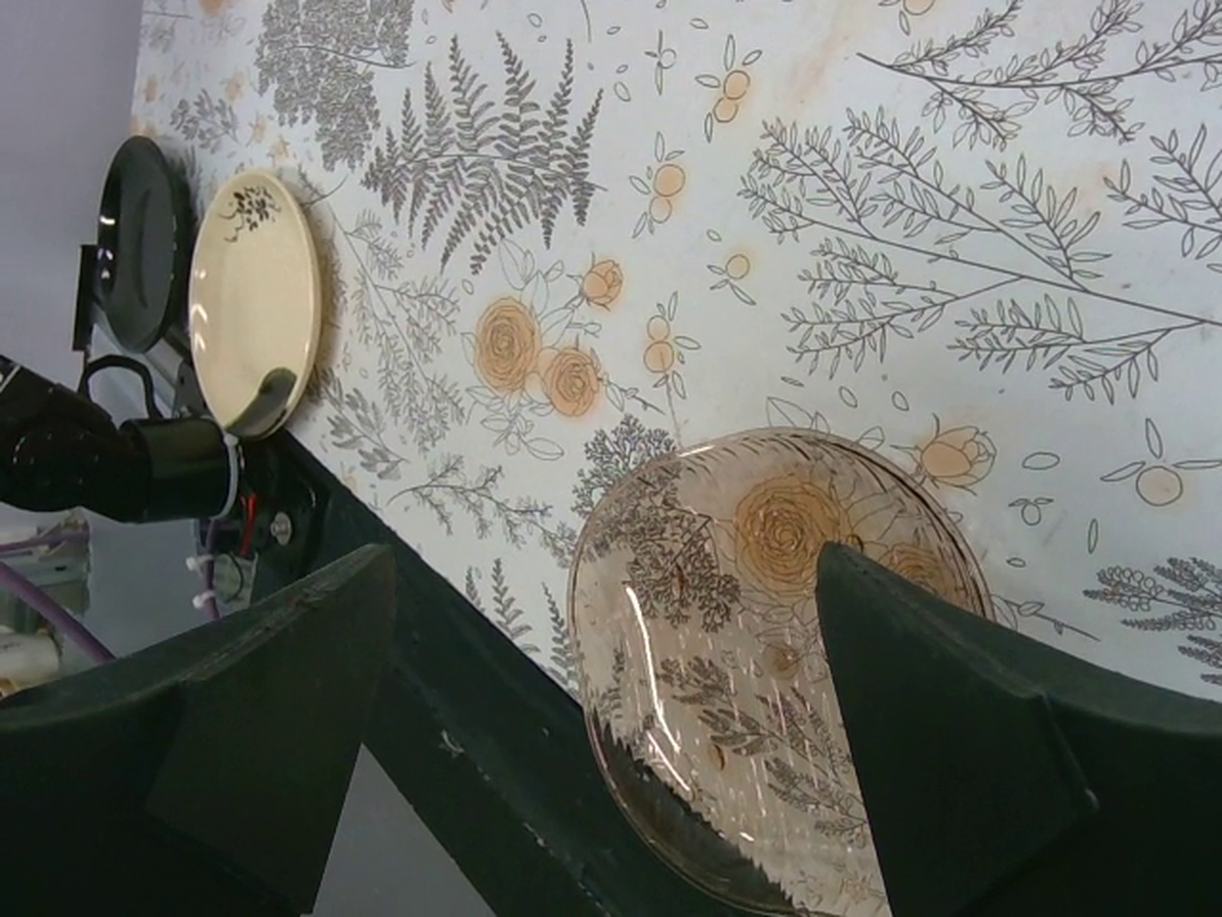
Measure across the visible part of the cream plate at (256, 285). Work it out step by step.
Real size ≈ 14.9 cm
Opposite edges: (255, 170), (255, 436)
Apparent size = 436 - 170 = 266 px
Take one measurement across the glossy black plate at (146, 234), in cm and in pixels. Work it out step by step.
Real size ≈ 14.4 cm
Opposite edges: (136, 352), (151, 142)
Apparent size = √((151 - 136)² + (352 - 142)²) = 211 px
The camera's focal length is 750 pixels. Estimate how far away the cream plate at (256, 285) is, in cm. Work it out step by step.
Depth = focal length × real size / apparent size = 750 × 14.9 / 266 = 42.0 cm
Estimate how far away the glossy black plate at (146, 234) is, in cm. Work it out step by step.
Depth = focal length × real size / apparent size = 750 × 14.4 / 211 = 51.2 cm
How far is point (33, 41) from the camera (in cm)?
53.8
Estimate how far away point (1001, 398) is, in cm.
19.7
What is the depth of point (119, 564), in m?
0.643
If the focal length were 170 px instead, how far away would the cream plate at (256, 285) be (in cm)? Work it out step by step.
Depth = focal length × real size / apparent size = 170 × 14.9 / 266 = 9.5 cm
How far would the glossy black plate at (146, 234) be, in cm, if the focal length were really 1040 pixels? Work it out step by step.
Depth = focal length × real size / apparent size = 1040 × 14.4 / 211 = 71.0 cm
